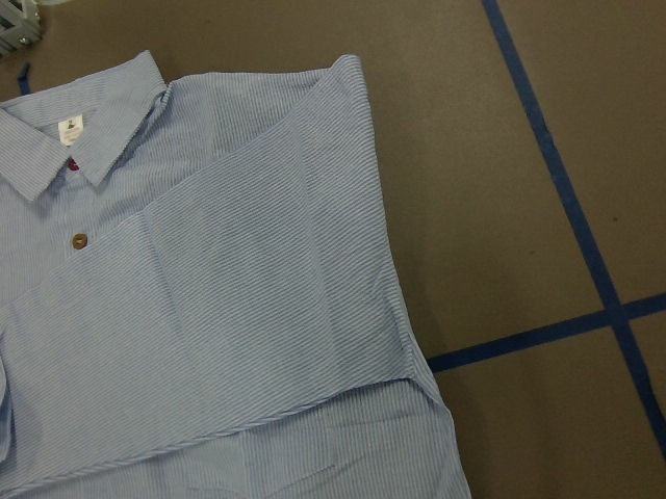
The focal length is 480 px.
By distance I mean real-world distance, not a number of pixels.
[request] Determine the distance from pixel (455,331) to pixel (96,365). No need to be exact.
[reply] 0.26 m
[request] How far back from the lens is pixel (96,365)? No need to be exact.
[reply] 0.36 m
[request] Distance between pixel (34,338) and pixel (335,222) please
No need to be exact.
[reply] 0.26 m
[request] camera to pixel (42,400) distance pls
No need to be exact.
[reply] 0.36 m
